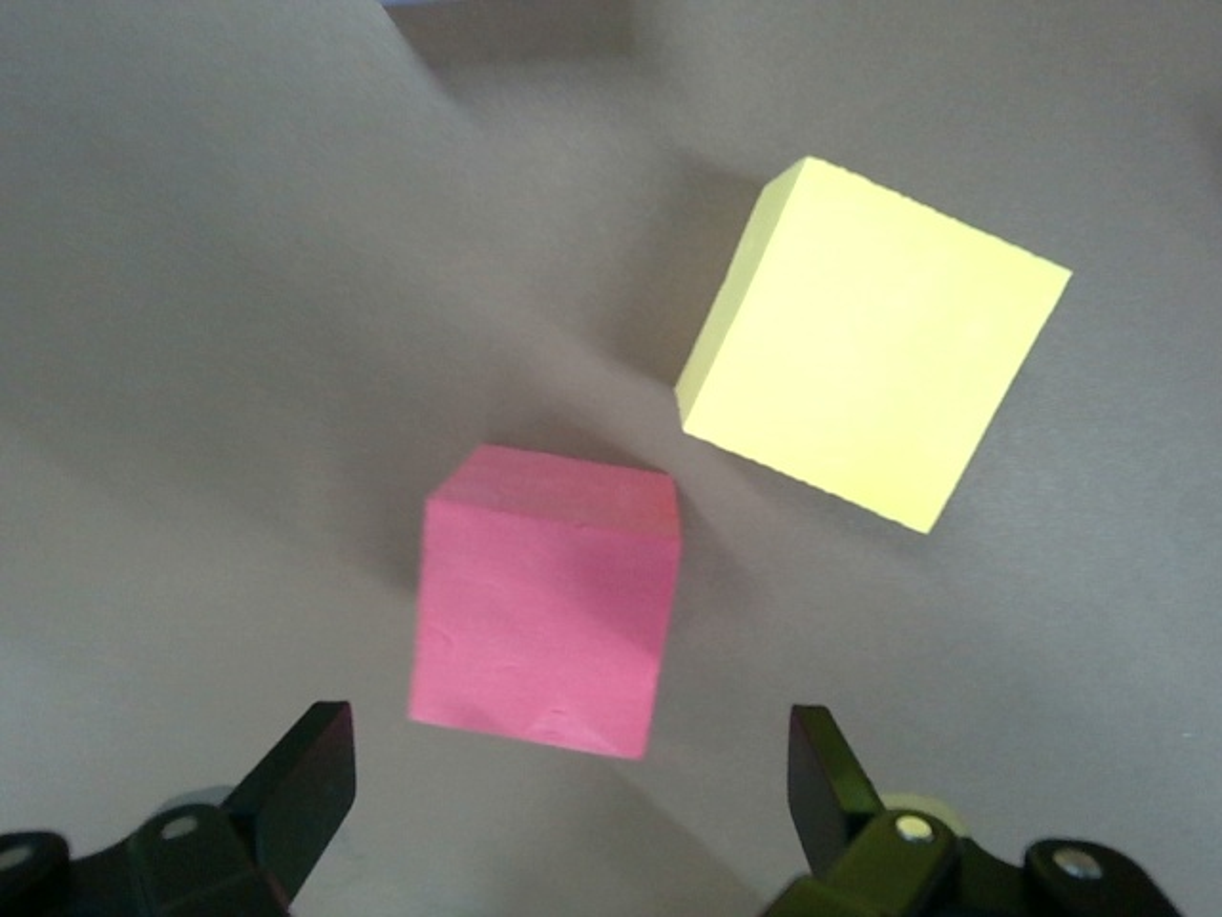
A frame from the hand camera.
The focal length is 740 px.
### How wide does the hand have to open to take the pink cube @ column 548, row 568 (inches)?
2.3

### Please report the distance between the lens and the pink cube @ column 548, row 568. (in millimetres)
171

